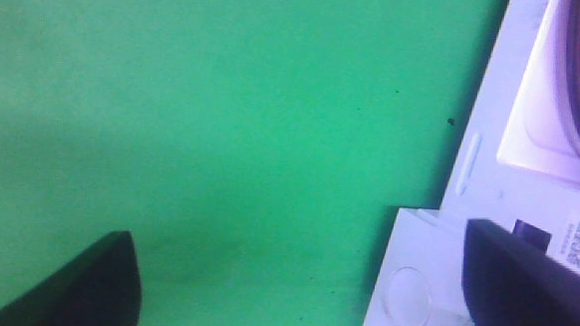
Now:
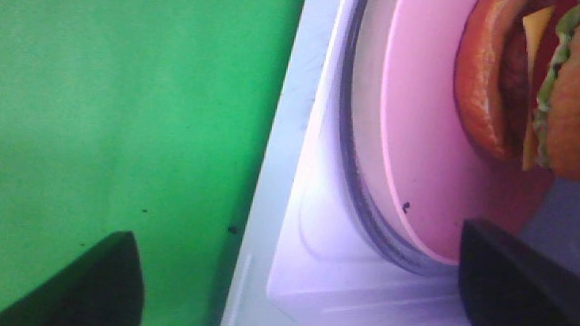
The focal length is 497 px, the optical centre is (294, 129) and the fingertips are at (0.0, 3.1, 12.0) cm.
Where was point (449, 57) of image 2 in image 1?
out of view
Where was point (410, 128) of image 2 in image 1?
out of view
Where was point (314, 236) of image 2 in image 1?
[532, 124]
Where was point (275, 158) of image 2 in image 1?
[504, 55]
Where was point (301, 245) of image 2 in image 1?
[523, 129]
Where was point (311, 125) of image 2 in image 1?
[544, 23]
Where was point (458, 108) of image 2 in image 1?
out of view
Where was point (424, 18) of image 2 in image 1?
out of view
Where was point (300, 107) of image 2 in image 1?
[532, 11]
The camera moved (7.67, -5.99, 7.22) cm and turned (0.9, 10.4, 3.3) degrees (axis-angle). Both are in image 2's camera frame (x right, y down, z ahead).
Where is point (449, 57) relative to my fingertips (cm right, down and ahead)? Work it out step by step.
Match in image 1: out of view, so can't triangulate
Depth ~ 27.7 cm
Right of the camera = (x - centre x) * depth / focal length = (449 - 294) * 27.7 / 497 = 8.6 cm
Down from the camera = (y - centre y) * depth / focal length = (57 - 129) * 27.7 / 497 = -4.0 cm
From the fingertips = (right, down, depth) - fingertips = (8.6, -4.0, 27.7) - (0.0, 3.1, 12.0) = (8.6, -7.1, 15.7) cm
Between the fingers? no
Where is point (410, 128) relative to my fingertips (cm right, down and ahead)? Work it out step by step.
Match in image 1: out of view, so can't triangulate
Depth ~ 26.8 cm
Right of the camera = (x - centre x) * depth / focal length = (410 - 294) * 26.8 / 497 = 6.3 cm
Down from the camera = (y - centre y) * depth / focal length = (128 - 129) * 26.8 / 497 = -0.1 cm
From the fingertips = (right, down, depth) - fingertips = (6.3, -0.1, 26.8) - (0.0, 3.1, 12.0) = (6.3, -3.2, 14.8) cm
Between the fingers? no
